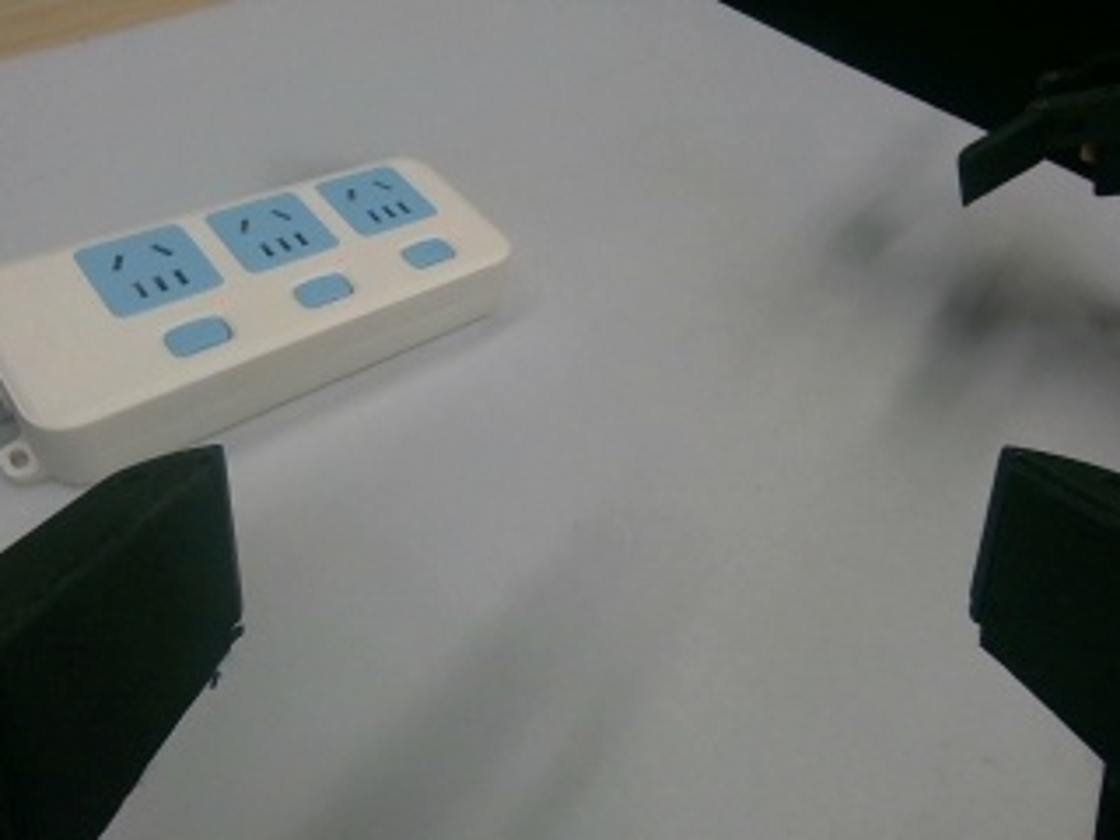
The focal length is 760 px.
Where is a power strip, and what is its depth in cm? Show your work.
Location: (236, 306)
Edge pixels: (0, 386), (505, 242)
Size in the image = √((505 - 0)² + (386 - 242)²) = 525 px
Actual size ≈ 16.4 cm
Distance from the camera = focal length · actual size / size in the image = 760 · 16.4 / 525 = 23.7 cm
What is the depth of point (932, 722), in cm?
22.7
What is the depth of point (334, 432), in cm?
24.7
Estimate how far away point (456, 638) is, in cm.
21.2
